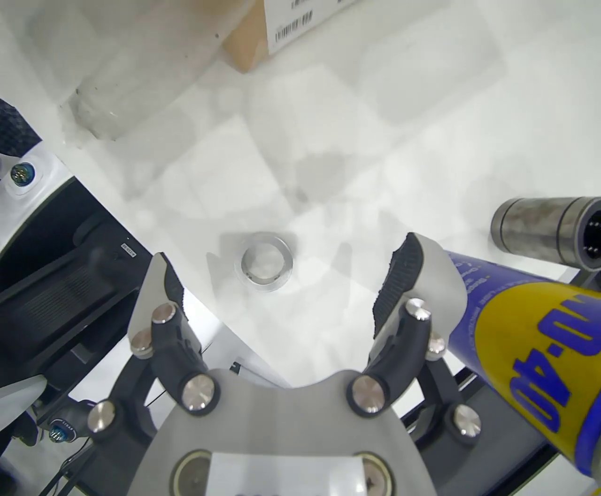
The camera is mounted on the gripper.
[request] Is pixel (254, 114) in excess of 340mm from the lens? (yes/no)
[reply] no
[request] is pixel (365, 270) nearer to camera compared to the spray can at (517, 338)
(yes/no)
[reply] no
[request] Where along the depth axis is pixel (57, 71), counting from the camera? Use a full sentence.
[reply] The range from the camera to pixel (57, 71) is 178mm.
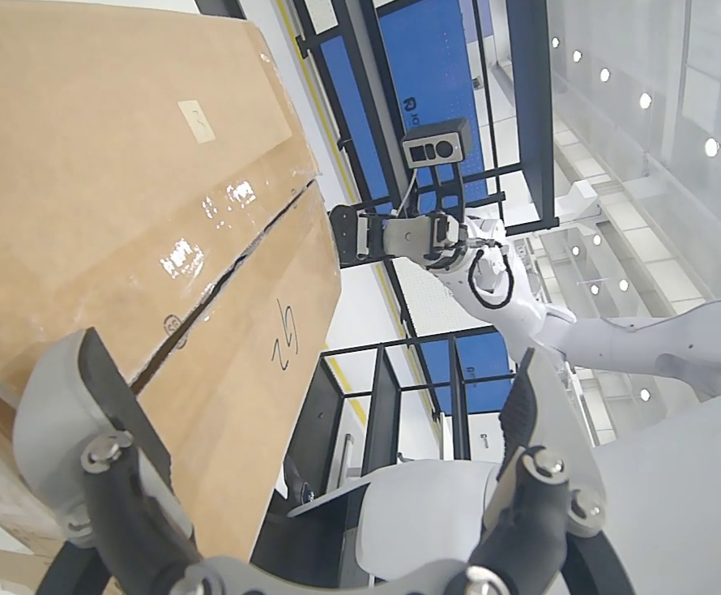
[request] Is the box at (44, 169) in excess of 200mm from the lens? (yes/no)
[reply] no
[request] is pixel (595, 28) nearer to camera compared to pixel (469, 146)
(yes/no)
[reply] no
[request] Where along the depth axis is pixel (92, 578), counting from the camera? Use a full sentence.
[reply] The range from the camera to pixel (92, 578) is 68mm.
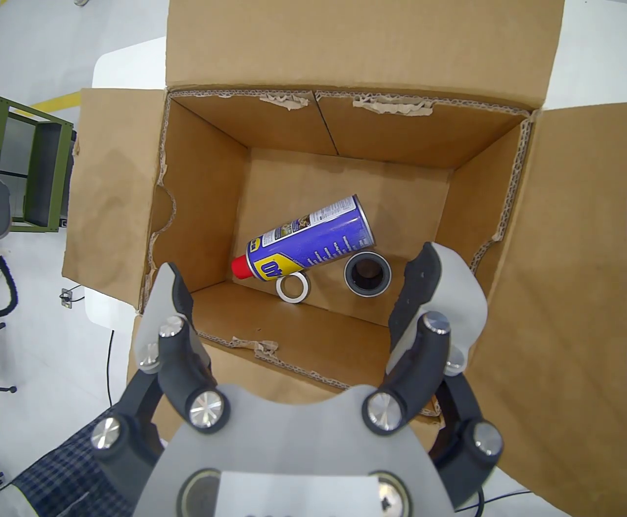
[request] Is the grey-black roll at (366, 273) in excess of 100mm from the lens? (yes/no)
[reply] yes
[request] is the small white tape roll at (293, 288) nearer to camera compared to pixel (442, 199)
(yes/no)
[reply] no
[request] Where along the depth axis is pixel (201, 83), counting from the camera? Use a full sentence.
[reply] The range from the camera to pixel (201, 83) is 203mm.
